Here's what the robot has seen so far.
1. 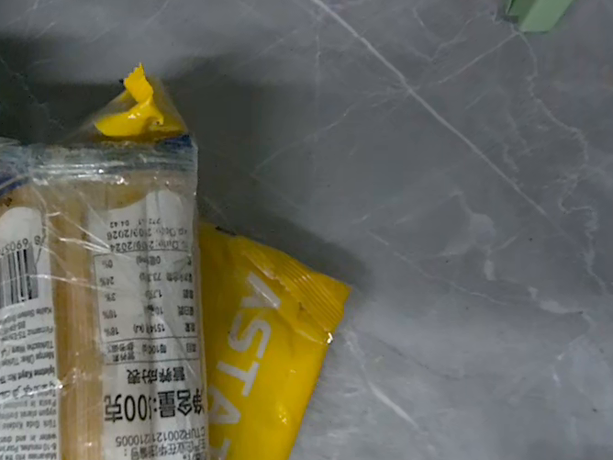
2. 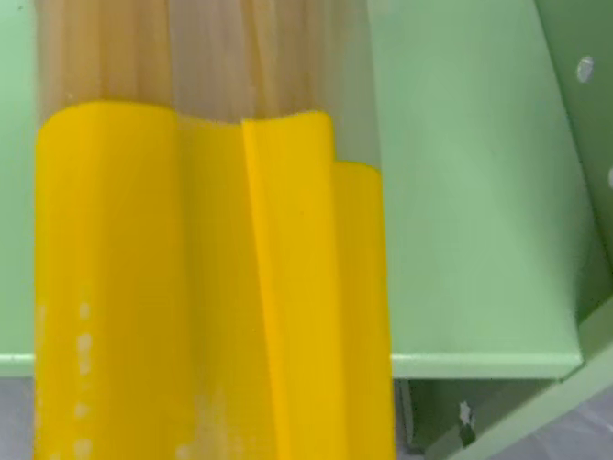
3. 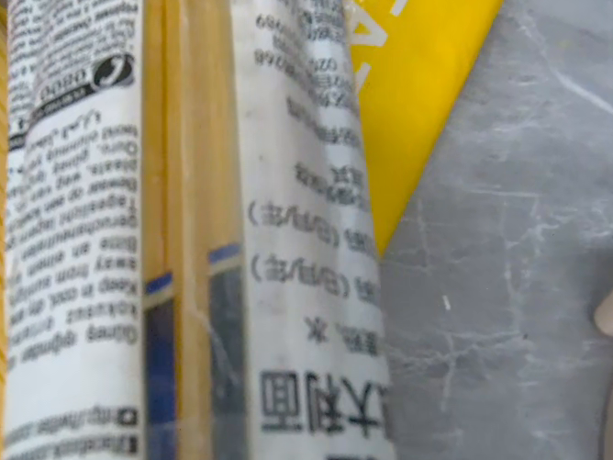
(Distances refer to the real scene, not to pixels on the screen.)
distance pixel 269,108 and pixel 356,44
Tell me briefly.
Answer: Somewhere around 98 mm.
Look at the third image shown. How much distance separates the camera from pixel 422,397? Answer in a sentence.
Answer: I'd estimate 167 mm.
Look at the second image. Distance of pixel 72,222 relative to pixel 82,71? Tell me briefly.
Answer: Just about 25 mm.
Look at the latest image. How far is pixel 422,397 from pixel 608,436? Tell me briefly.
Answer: Best guess: 43 mm.
